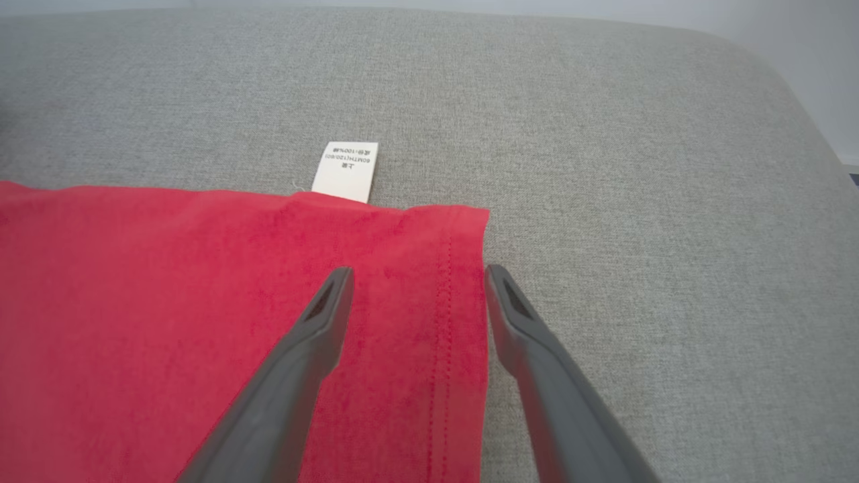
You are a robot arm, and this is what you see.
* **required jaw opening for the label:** 2.9 cm
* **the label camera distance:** 16.4 cm
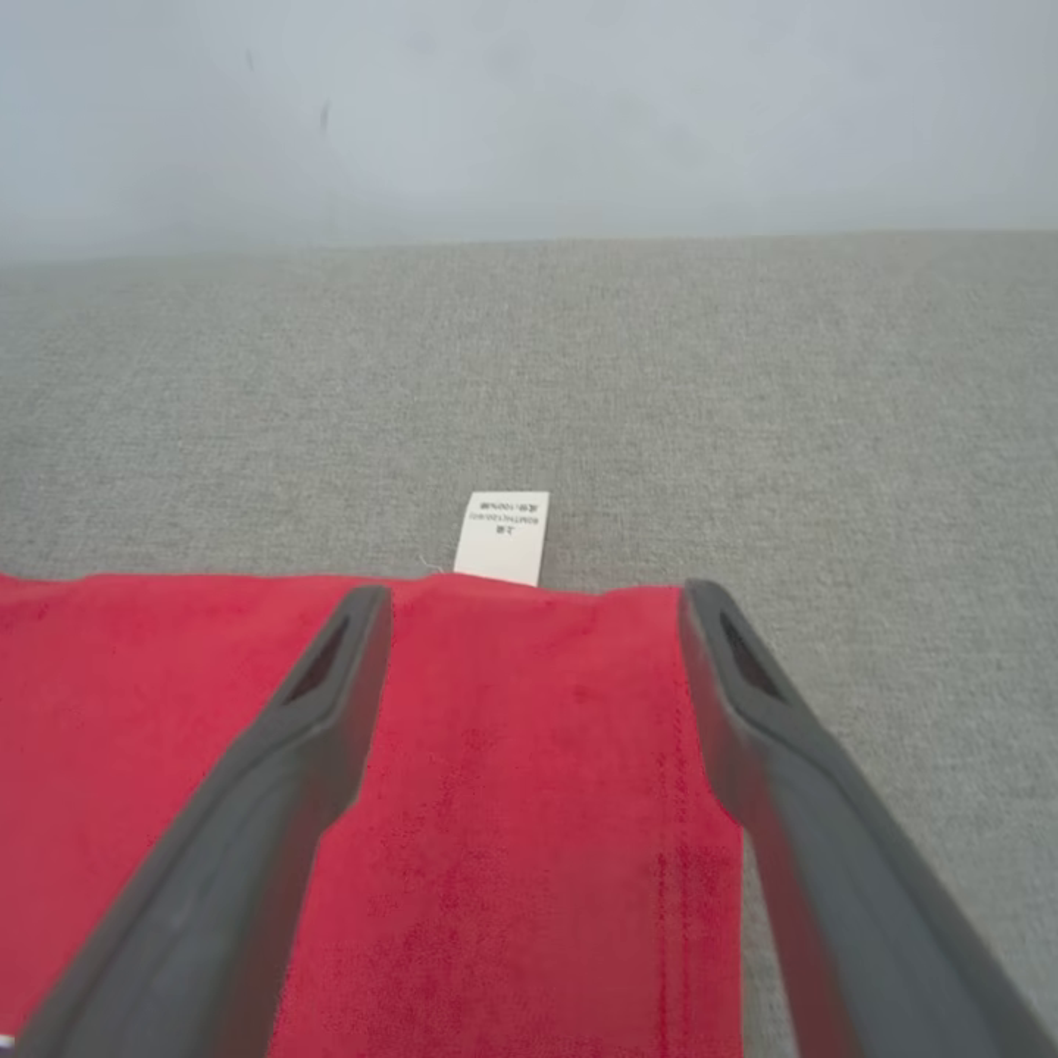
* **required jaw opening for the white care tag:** 2.8 cm
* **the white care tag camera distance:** 23.2 cm
